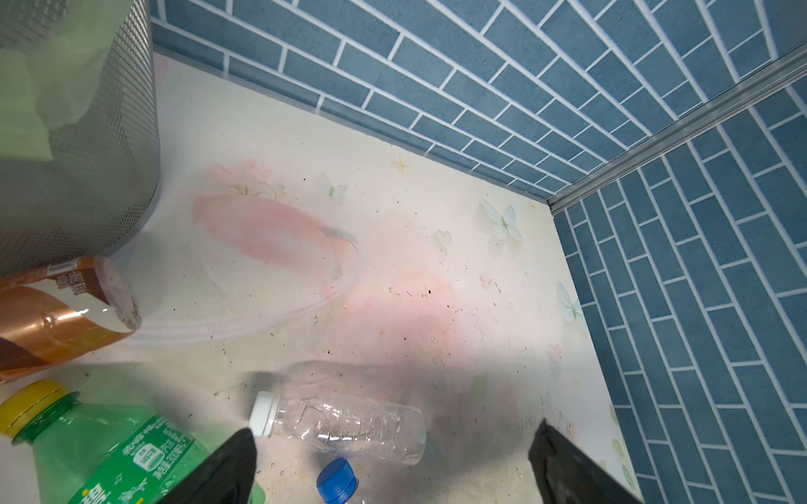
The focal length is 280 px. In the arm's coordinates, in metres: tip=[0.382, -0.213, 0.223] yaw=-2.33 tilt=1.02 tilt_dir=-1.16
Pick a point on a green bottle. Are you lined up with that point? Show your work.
Green bottle: pixel (110, 454)
Where the gripper would land if lowered vertically: (272, 427)
Gap right in the picture ≈ -0.094 m
Gap up in the picture ≈ -0.012 m
Picture right, in the arm's axes = (cos(yaw), sin(yaw)) = (cos(-2.33), sin(-2.33)) = (-0.688, -0.725)
Picture up, in the arm's axes = (-sin(yaw), cos(yaw)) = (0.725, -0.688)
Move = gap right × picture right + gap up × picture up = -0.094 × (-0.688, -0.725) + (-0.012) × (0.725, -0.688) = (0.056, 0.076) m
New position = tip + move = (0.382, -0.213) + (0.056, 0.076) = (0.438, -0.137) m
Distance to move = √(0.056² + 0.076²) = 0.094 m
Lined up (within 0.02 m)? 0.094 ≥ 0.02, so no
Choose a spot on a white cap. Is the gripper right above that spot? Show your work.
White cap: pixel (265, 410)
Where the gripper would land if lowered vertically: (272, 427)
Gap right in the picture ≈ -0.007 m
Gap up in the picture ≈ 0.011 m
Picture right, in the arm's axes = (cos(yaw), sin(yaw)) = (cos(-2.33), sin(-2.33)) = (-0.688, -0.725)
Picture up, in the arm's axes = (-sin(yaw), cos(yaw)) = (0.725, -0.688)
Move = gap right × picture right + gap up × picture up = -0.007 × (-0.688, -0.725) + 0.011 × (0.725, -0.688) = (0.013, -0.002) m
New position = tip + move = (0.382, -0.213) + (0.013, -0.002) = (0.395, -0.215) m
Distance to move = √(0.013² + (-0.002)²) = 0.013 m
Lined up (within 0.02 m)? 0.013 < 0.02, so yes
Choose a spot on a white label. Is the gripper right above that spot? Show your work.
White label: pixel (60, 268)
Where the gripper would land if lowered vertically: (272, 427)
Gap right in the picture ≈ -0.148 m
Gap up in the picture ≈ 0.087 m
Picture right, in the arm's axes = (cos(yaw), sin(yaw)) = (cos(-2.33), sin(-2.33)) = (-0.688, -0.725)
Picture up, in the arm's axes = (-sin(yaw), cos(yaw)) = (0.725, -0.688)
Move = gap right × picture right + gap up × picture up = -0.148 × (-0.688, -0.725) + 0.087 × (0.725, -0.688) = (0.165, 0.047) m
New position = tip + move = (0.382, -0.213) + (0.165, 0.047) = (0.547, -0.166) m
Distance to move = √(0.165² + 0.047²) = 0.172 m
Lined up (within 0.02 m)? 0.172 ≥ 0.02, so no
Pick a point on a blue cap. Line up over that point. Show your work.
Blue cap: pixel (337, 484)
Where the gripper would land if lowered vertically: (272, 427)
Gap right in the picture ≈ 0.056 m
Gap up in the picture ≈ -0.042 m
Picture right, in the arm's axes = (cos(yaw), sin(yaw)) = (cos(-2.33), sin(-2.33)) = (-0.688, -0.725)
Picture up, in the arm's axes = (-sin(yaw), cos(yaw)) = (0.725, -0.688)
Move = gap right × picture right + gap up × picture up = 0.056 × (-0.688, -0.725) + (-0.042) × (0.725, -0.688) = (-0.069, -0.012) m
New position = tip + move = (0.382, -0.213) + (-0.069, -0.012) = (0.313, -0.225) m
Distance to move = √((-0.069)² + (-0.012)²) = 0.070 m
Lined up to begin with (within 0.02 m)? 0.070 ≥ 0.02, so no
